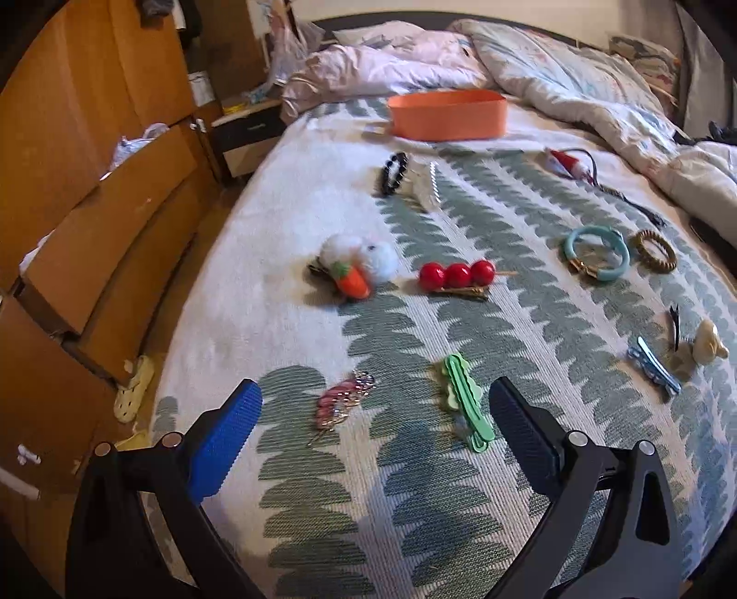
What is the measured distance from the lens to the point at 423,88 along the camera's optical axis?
0.699 m

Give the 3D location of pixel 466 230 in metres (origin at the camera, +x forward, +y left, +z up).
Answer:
(0.242, -0.087, 0.063)

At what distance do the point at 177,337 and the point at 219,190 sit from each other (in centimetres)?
151.1

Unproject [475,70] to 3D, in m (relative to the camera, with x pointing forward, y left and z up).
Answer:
(0.710, -0.371, 0.810)

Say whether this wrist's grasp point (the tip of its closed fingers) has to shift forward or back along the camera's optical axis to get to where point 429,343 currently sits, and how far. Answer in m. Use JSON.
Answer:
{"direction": "forward", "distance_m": 0.040}

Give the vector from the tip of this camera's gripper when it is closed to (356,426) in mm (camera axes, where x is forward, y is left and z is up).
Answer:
(7, 7, -31)

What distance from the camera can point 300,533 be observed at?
0.321 ft

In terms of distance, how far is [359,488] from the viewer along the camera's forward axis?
0.115 m

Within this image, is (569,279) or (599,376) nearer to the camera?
(599,376)

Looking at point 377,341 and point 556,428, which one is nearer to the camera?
point 556,428

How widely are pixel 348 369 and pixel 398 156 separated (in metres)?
0.238

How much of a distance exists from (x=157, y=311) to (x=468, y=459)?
111.8 centimetres

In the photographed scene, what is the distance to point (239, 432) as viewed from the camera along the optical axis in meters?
0.087

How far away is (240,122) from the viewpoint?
1.150 metres

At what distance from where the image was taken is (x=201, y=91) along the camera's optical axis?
3.633ft

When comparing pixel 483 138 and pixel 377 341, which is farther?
pixel 483 138

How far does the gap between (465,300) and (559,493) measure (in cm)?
15.3

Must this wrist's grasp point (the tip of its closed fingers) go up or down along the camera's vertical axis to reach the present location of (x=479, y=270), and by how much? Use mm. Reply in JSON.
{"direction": "up", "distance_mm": 55}

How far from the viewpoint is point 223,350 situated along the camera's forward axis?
187 mm

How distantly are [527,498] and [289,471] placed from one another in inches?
4.77

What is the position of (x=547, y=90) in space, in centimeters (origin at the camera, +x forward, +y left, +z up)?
(50.8, -49.3, 58.3)

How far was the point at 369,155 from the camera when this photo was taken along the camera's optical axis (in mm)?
369

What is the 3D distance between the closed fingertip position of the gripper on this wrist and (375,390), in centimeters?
2.6

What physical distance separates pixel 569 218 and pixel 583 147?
11.88 inches

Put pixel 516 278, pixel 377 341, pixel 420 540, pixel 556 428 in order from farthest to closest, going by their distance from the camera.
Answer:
pixel 516 278
pixel 377 341
pixel 420 540
pixel 556 428

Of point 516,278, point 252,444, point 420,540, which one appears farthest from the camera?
point 516,278

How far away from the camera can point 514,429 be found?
0.082 m
